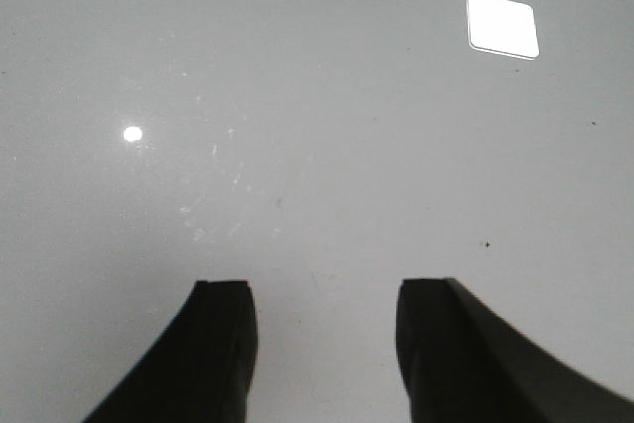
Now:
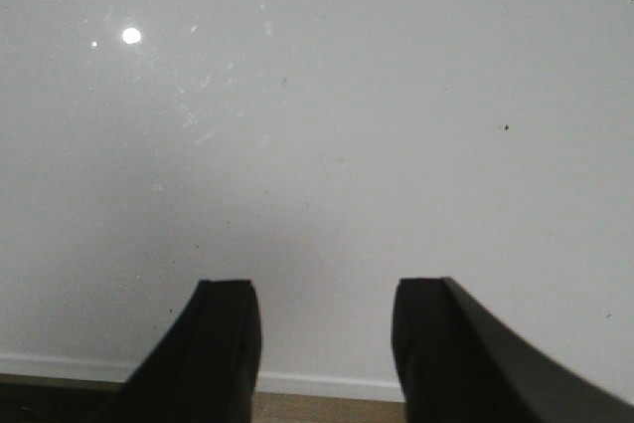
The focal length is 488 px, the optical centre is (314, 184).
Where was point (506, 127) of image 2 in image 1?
[487, 244]
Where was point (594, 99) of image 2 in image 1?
[567, 217]
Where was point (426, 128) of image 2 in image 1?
[412, 246]
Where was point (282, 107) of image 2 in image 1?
[277, 227]
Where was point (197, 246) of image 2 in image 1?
hidden
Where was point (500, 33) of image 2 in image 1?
[475, 157]
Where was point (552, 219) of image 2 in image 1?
[536, 335]
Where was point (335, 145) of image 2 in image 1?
[326, 263]
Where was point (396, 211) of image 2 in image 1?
[386, 328]
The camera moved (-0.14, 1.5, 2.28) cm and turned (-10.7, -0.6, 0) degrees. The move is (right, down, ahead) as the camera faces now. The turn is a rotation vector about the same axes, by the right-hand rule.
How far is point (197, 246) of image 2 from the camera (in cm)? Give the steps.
Match in image 1: hidden, so can't triangulate
Estimated depth ~ 27.7 cm
